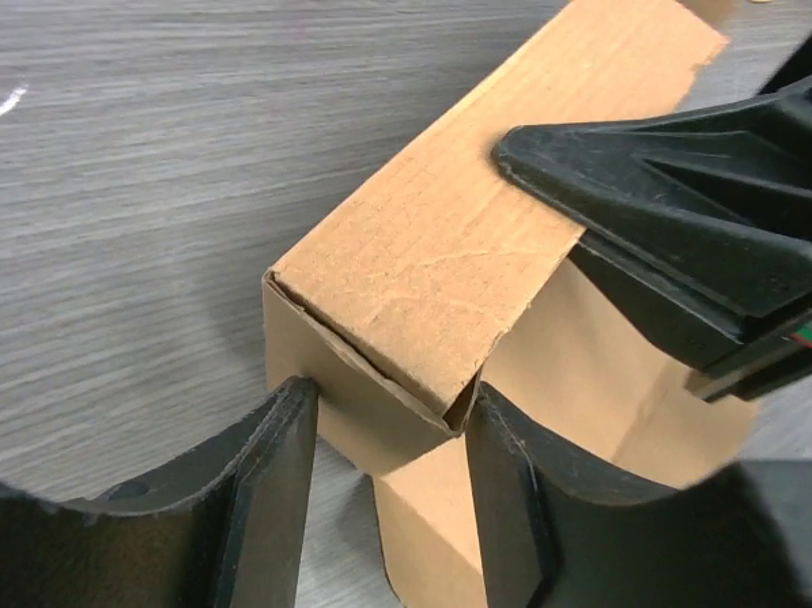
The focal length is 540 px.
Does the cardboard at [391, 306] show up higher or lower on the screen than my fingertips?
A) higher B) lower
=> A) higher
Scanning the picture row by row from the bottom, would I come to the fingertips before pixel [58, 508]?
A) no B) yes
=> A) no
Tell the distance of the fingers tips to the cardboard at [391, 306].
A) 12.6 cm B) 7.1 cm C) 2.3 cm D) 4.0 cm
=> D) 4.0 cm
